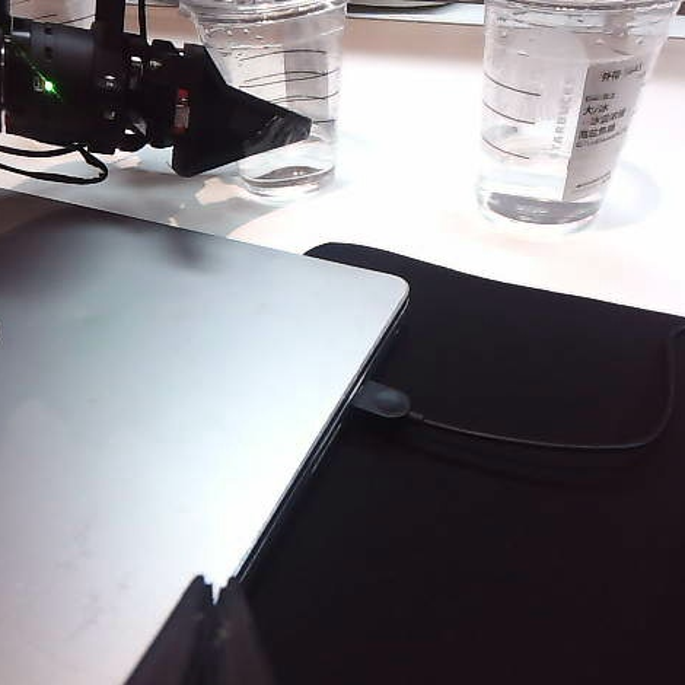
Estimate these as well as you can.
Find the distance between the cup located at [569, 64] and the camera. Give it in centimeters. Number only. 29.4
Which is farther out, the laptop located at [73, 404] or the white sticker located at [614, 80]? white sticker
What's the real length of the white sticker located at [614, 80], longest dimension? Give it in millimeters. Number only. 67
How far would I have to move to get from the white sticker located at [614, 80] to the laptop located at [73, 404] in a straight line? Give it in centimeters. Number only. 26.9
